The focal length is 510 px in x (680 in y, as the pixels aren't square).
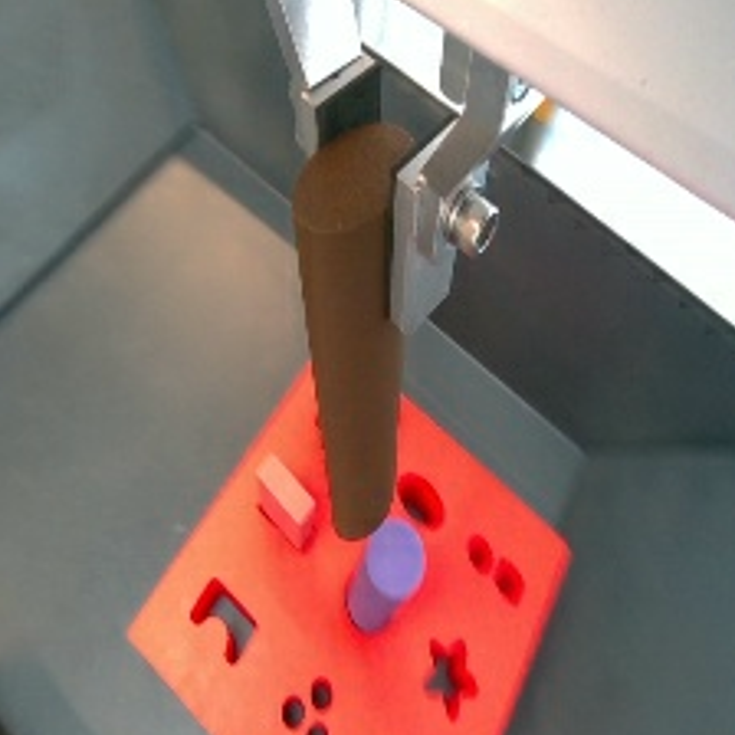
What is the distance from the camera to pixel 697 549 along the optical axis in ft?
1.24

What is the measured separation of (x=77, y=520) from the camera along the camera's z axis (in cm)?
40.4

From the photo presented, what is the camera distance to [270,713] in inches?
13.03

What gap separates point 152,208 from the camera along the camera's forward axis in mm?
522

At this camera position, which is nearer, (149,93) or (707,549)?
(707,549)

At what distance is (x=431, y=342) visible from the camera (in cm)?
50.8

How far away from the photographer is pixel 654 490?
42.4 centimetres

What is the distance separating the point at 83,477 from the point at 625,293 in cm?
45.1

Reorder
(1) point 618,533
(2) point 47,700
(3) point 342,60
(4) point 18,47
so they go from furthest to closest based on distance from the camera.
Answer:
(4) point 18,47, (1) point 618,533, (2) point 47,700, (3) point 342,60

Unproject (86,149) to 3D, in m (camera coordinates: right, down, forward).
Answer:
(-0.278, -0.162, 0.495)

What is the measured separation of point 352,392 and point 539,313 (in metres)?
0.33

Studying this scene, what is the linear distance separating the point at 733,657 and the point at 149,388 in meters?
0.46

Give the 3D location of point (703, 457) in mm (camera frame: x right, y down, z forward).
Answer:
(271, 55, 417)

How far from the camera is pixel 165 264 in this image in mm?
501

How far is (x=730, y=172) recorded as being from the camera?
6.3 cm

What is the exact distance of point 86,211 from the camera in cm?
49.7

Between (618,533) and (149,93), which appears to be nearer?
(618,533)

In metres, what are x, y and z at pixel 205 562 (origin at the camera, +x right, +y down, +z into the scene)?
(-0.115, 0.103, 0.359)

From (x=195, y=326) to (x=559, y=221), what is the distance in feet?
1.08

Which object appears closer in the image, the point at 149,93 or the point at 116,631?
the point at 116,631

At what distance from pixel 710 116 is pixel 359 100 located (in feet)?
0.30

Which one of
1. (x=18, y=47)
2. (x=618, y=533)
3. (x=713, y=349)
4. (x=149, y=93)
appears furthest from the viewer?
(x=149, y=93)
